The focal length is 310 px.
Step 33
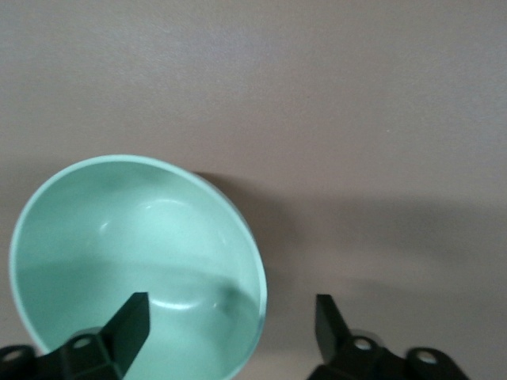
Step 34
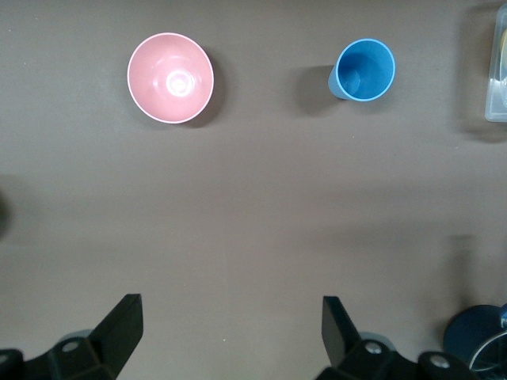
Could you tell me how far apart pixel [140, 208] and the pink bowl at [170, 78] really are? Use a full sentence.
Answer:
Going straight from pixel [140, 208] to the pink bowl at [170, 78] covers 24.2 cm.
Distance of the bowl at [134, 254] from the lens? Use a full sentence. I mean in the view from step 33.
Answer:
Seen from the camera, the bowl at [134, 254] lies at a depth of 20.1 cm.
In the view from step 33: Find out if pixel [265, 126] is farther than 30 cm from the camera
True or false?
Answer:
false
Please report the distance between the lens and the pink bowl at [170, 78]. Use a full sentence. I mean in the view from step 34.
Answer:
Along the camera's viewing axis, the pink bowl at [170, 78] is 51.5 cm out.
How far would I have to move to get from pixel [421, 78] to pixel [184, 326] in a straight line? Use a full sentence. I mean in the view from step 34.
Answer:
Taking depth into account, pixel [421, 78] and pixel [184, 326] are 64.3 cm apart.
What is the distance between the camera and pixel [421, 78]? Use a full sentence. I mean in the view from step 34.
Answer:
From where the picture was taken, pixel [421, 78] is about 52.3 cm away.
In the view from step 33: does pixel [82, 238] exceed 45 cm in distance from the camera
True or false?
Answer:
false
